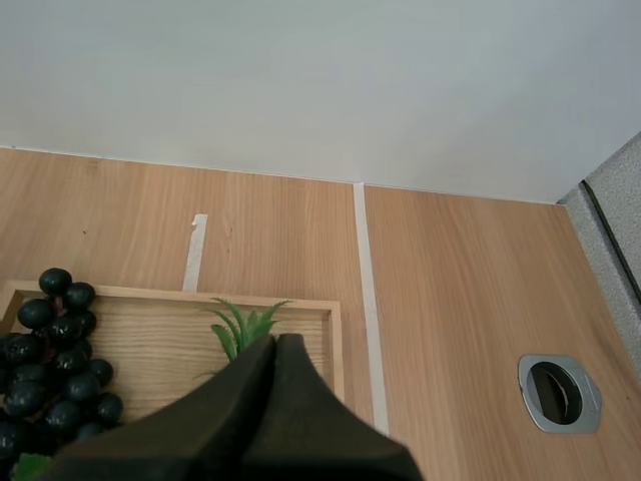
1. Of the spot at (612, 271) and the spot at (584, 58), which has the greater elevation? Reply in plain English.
It's the spot at (584, 58).
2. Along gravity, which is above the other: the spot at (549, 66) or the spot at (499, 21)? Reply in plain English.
The spot at (499, 21) is higher.
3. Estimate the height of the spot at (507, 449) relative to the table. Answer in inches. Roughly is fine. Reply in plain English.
It's 0 in up.
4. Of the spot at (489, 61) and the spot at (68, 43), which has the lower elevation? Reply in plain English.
It's the spot at (68, 43).
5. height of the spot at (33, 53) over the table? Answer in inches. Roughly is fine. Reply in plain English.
It's 4 in up.
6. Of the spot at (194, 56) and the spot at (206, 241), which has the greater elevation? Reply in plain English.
It's the spot at (194, 56).
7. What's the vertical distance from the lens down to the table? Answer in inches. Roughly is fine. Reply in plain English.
The camera is at 13 in.
